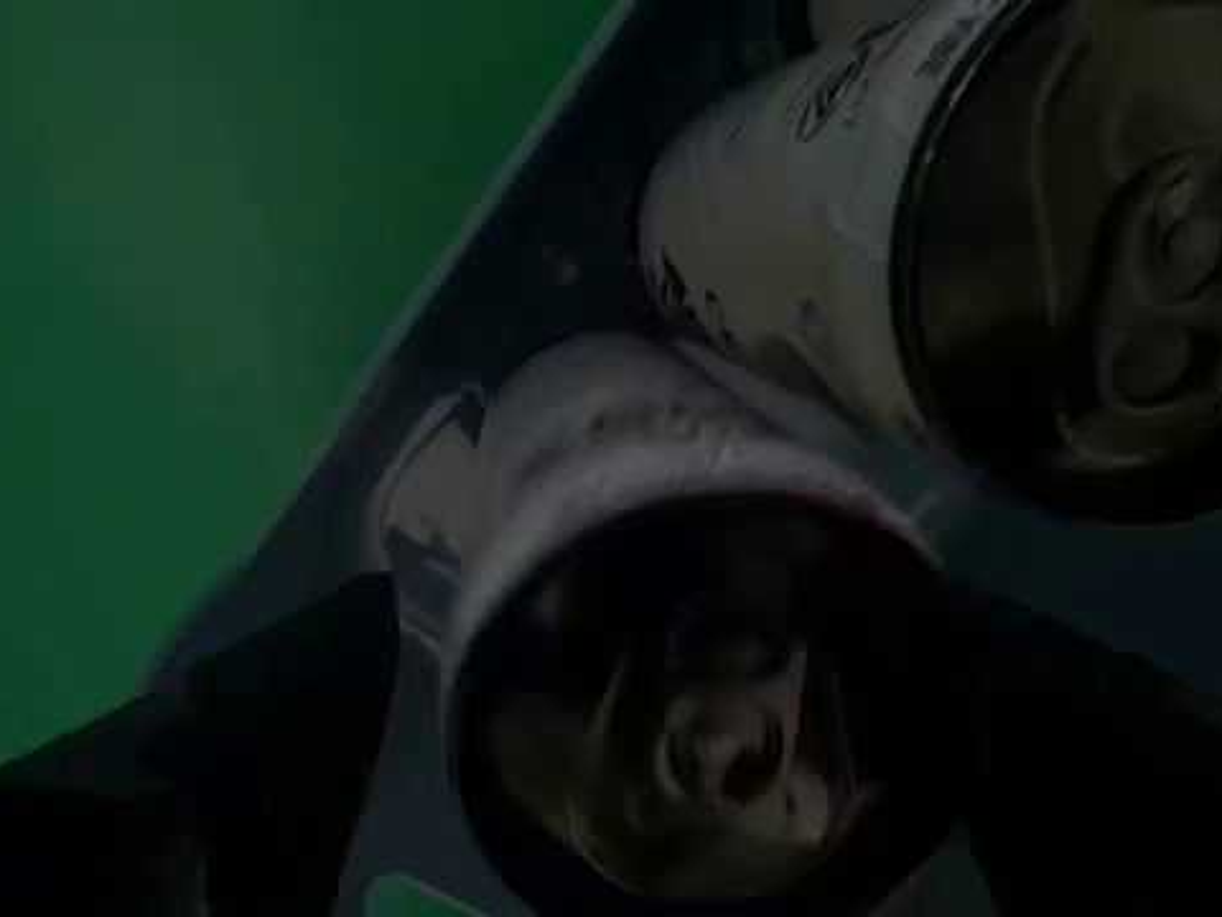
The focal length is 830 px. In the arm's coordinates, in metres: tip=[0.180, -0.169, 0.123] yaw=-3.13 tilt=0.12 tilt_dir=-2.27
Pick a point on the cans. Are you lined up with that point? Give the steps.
Cans: pixel (683, 612)
Spot straight below the gripper: (629, 601)
Gap right in the image ≈ -0.001 m
Gap up in the image ≈ 0.013 m
Image right, in the arm's axes = (cos(yaw), sin(yaw)) = (cos(-3.13), sin(-3.13)) = (-1.000, -0.012)
Image up, in the arm's axes = (-sin(yaw), cos(yaw)) = (0.012, -1.000)
Move = gap right × image right + gap up × image up = -0.001 × (-1.000, -0.012) + 0.013 × (0.012, -1.000) = (0.001, -0.013) m
New position = tip + move = (0.180, -0.169) + (0.001, -0.013) = (0.181, -0.182) m
Length of the move = √(0.001² + (-0.013)²) = 0.013 m
Lined up (within 0.02 m)? 0.013 < 0.02, so yes
